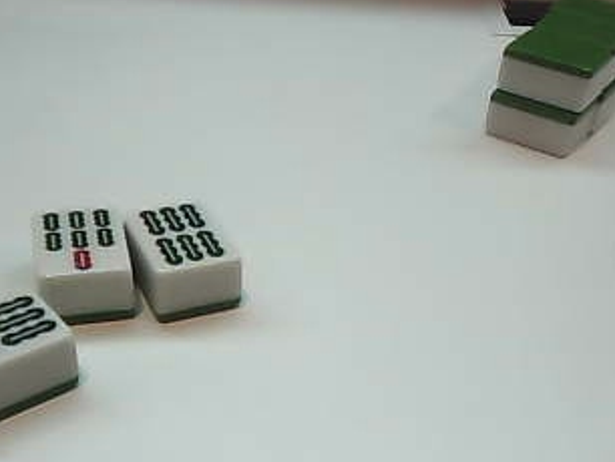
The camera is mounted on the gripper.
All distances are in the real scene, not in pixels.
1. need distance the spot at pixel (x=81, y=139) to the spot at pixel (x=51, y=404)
0.181 m.
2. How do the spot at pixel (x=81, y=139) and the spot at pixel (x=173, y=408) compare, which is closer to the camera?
The spot at pixel (x=173, y=408).
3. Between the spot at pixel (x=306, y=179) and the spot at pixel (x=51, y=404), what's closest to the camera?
The spot at pixel (x=51, y=404).
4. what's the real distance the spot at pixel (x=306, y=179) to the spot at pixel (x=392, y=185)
0.039 m.
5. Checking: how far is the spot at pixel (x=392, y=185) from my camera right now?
0.415 m.
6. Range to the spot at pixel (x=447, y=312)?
0.337 m.
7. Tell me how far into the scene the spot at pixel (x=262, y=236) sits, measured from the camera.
0.373 m.
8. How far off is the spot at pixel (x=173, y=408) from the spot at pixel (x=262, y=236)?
0.107 m.
